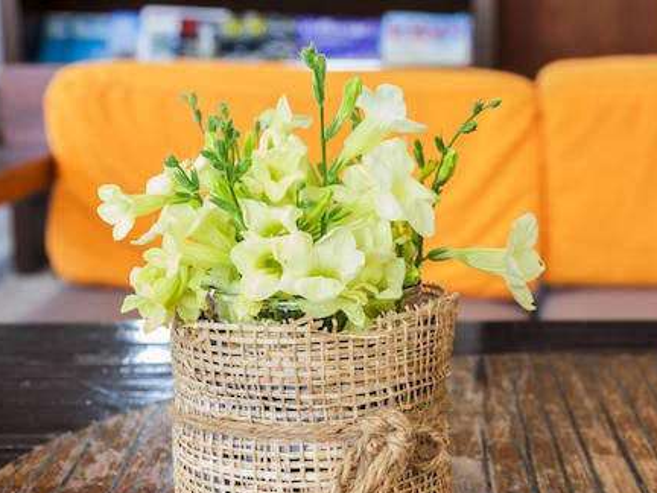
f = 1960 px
Determine the physical width of the white flower at (507, 259).
Answer:
Roughly 4.6 cm
Work out how far the vase is from the camera's viewpoint.
Answer:
Roughly 74.5 cm
How far into the scene is the bouquet of flowers, counting from the camera?
Answer:
Roughly 73.1 cm
